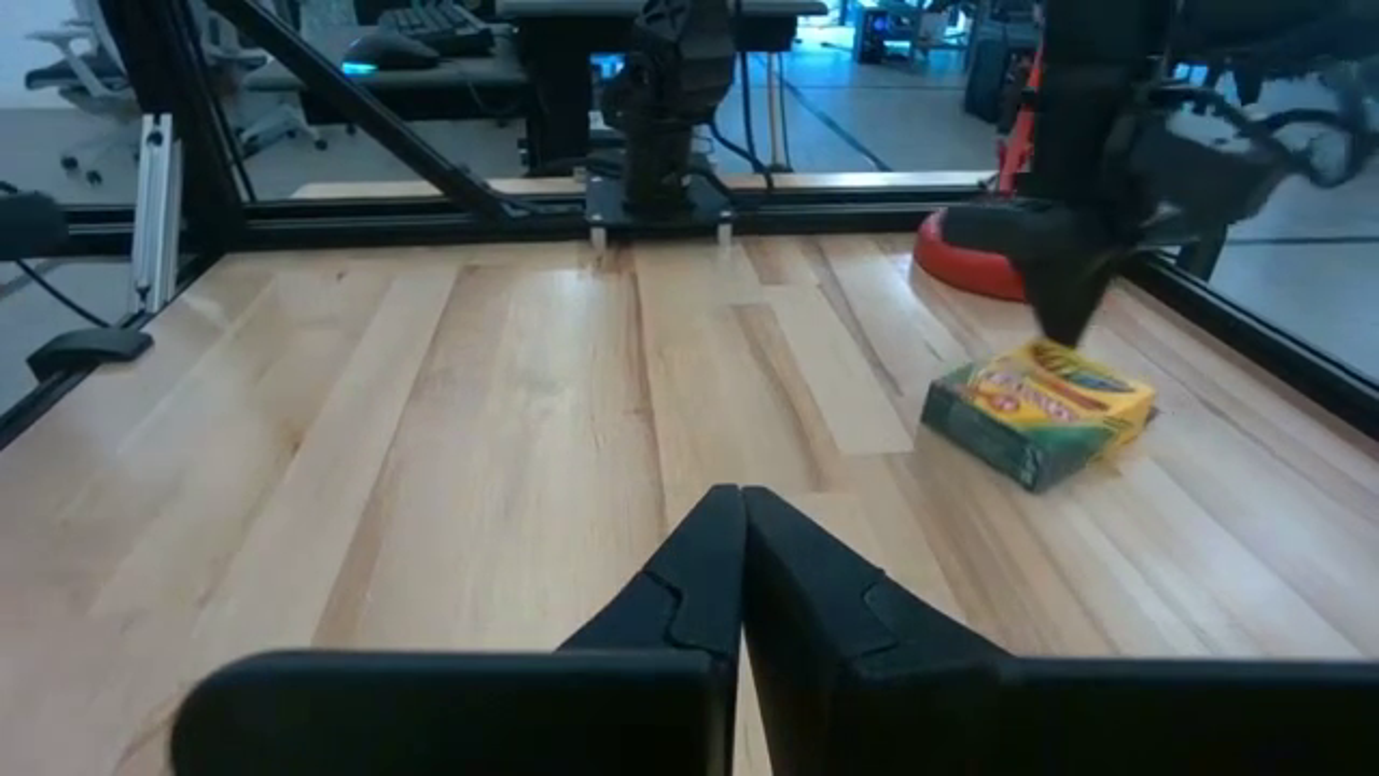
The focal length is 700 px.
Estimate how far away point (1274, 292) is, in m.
2.49
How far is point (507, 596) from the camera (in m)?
0.28
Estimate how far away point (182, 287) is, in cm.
51.1
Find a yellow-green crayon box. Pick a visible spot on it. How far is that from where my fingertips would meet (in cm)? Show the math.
Where the fingertips would meet: at (751, 511), depth ≈ 10.9 cm
Yellow-green crayon box: at (1037, 408), depth ≈ 34.5 cm
Ahead = object depth - fingertip depth = 34.5 - 10.9 = 23.6 cm
Right of the fingertips ≈ 16.6 cm
Down from the fingertips ≈ -1.1 cm
Distance = √(ahead² + right² + down²) = √(23.6² + 16.6² + (-1.1)²) = 28.9 cm
